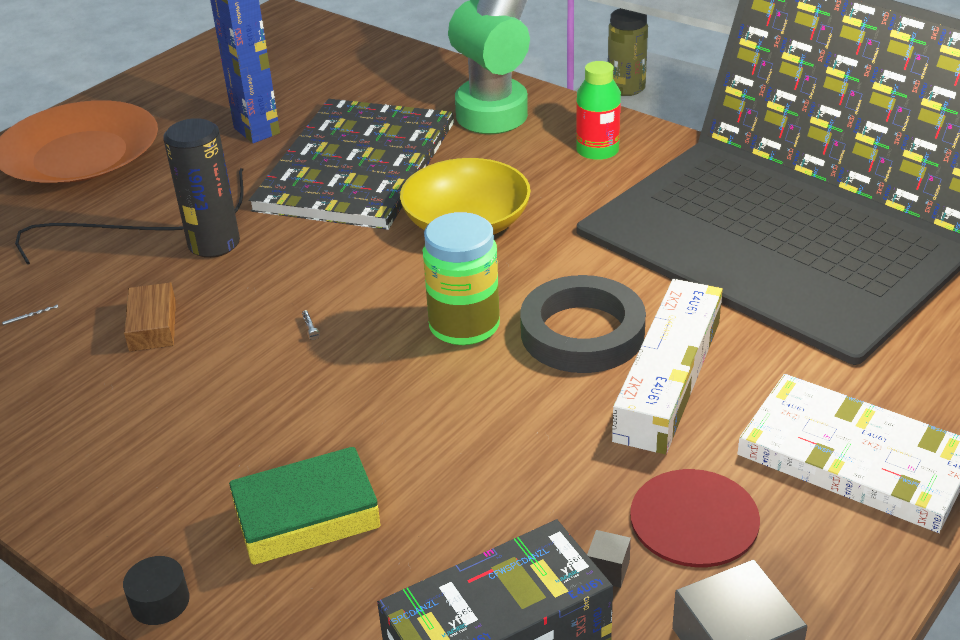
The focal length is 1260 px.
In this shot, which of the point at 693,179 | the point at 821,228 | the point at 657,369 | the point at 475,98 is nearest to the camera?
the point at 657,369

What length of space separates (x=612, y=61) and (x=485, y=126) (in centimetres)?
67.0

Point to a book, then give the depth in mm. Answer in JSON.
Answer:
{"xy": [352, 163], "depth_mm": 1376}

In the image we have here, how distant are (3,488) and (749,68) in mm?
843

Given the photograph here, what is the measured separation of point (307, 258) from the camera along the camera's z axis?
4.143 feet

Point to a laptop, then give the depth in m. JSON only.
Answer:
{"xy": [813, 174], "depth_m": 1.304}

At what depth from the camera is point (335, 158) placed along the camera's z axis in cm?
138.6

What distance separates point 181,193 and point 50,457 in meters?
0.302

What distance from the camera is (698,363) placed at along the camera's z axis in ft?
3.558

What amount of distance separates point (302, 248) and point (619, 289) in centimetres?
33.3

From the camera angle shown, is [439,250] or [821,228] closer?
[439,250]

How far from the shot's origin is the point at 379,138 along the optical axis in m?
1.416

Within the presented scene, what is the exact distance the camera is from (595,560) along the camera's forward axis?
90.9cm

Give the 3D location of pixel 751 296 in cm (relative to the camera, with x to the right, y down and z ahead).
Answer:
(25.1, -2.2, 116.4)

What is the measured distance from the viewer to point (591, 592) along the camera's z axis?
81.5 centimetres

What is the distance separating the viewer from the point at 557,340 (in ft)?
3.630

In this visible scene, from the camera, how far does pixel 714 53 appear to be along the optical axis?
9.839 feet

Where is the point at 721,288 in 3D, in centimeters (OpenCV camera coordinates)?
(21.6, -2.8, 112.9)

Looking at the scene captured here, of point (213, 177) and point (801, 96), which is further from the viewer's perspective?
point (801, 96)
